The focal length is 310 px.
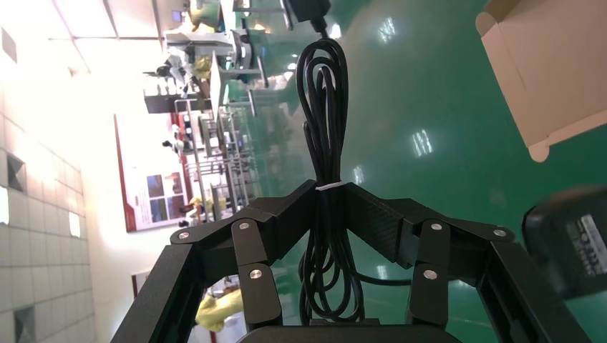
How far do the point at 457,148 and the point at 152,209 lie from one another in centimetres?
731.2

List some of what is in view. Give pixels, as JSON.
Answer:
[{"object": "thin cord", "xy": [326, 92]}]

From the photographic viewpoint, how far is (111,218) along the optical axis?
6798mm

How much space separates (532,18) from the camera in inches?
20.15

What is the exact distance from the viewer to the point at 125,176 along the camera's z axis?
6.83 meters

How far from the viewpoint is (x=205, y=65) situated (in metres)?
4.79

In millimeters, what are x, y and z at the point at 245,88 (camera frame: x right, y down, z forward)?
(-965, -1407, 5054)

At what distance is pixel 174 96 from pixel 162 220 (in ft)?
9.11

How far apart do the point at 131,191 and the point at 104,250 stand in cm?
138.9

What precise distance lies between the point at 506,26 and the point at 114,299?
826.9cm

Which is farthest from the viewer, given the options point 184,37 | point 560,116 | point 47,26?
point 47,26

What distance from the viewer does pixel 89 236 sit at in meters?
6.68

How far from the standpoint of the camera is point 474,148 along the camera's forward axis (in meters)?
0.69

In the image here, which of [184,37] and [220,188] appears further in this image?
[220,188]

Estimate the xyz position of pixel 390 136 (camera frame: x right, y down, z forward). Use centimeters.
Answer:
(27.4, -12.6, 99.5)

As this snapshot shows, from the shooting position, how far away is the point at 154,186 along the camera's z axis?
6.95 metres

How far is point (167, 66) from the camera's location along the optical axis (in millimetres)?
4339

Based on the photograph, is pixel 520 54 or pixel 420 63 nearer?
pixel 520 54
